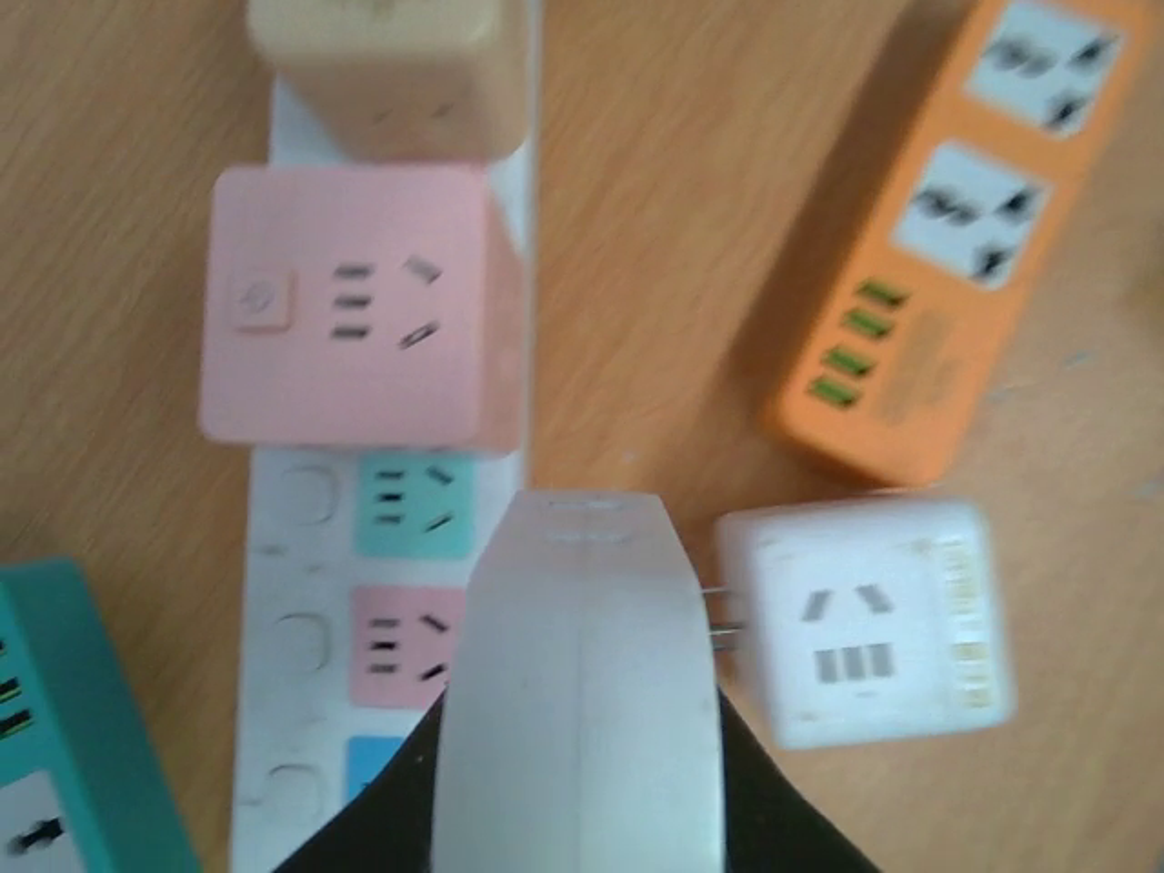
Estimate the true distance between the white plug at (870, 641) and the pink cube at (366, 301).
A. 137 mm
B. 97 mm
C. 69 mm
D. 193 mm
A. 137 mm
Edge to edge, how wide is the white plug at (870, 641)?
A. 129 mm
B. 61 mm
B. 61 mm
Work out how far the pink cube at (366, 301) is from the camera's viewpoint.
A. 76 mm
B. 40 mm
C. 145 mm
C. 145 mm
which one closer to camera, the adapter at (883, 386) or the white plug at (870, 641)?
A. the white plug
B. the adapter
A. the white plug
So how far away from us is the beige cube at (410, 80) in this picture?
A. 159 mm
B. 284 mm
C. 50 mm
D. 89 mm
A. 159 mm
